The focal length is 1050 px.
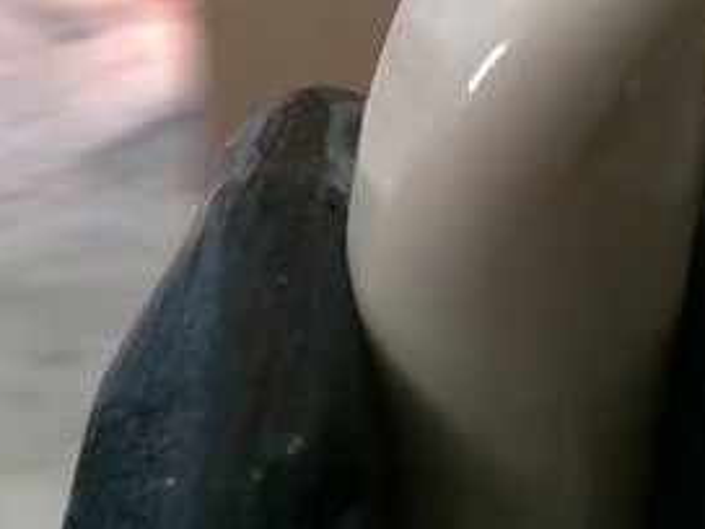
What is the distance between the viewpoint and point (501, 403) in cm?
6.3

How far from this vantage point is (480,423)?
0.212ft

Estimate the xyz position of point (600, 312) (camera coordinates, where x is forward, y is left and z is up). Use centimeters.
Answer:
(5.9, -1.4, -0.3)

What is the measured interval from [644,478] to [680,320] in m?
0.013

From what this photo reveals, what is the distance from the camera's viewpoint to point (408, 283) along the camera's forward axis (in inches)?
2.43

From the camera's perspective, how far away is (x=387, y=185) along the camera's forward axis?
2.38 inches

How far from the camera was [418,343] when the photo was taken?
0.207ft

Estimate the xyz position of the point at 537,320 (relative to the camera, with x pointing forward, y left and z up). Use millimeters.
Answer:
(59, -10, -3)

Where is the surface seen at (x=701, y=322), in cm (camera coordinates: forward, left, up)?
(6.4, -2.1, -0.3)

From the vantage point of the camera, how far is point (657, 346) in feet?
0.207

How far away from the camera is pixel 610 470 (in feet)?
0.227

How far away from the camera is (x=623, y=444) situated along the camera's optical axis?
2.67 inches

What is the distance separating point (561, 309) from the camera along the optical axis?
0.193ft
